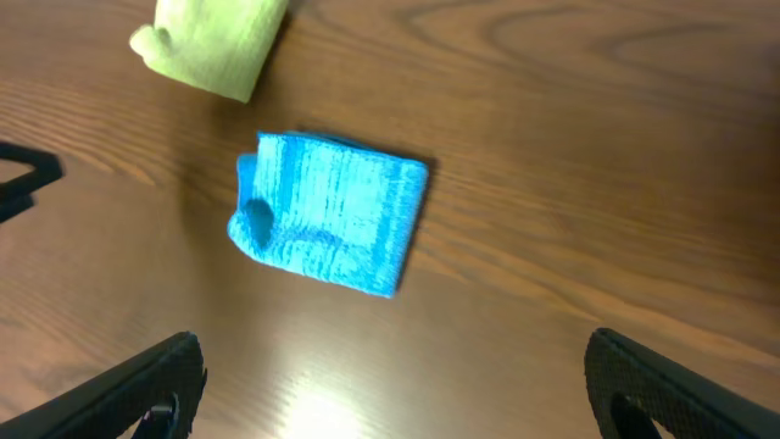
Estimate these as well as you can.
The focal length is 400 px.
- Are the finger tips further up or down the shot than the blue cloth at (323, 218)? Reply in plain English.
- The finger tips are further down in the shot.
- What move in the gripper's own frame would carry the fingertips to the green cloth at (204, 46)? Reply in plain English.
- The displacement from the fingertips to the green cloth at (204, 46) in the end-effector frame is 19.5 centimetres to the left, 6.3 centimetres up and 37.8 centimetres forward.
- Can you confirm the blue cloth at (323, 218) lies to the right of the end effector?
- no
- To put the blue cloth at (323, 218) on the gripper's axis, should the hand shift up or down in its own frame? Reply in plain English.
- In the tool frame, pointing straight at the blue cloth at (323, 218) requires the gripper to move down.
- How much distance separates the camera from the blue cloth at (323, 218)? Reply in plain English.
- By my estimate, the blue cloth at (323, 218) is 34.3 centimetres from the camera.
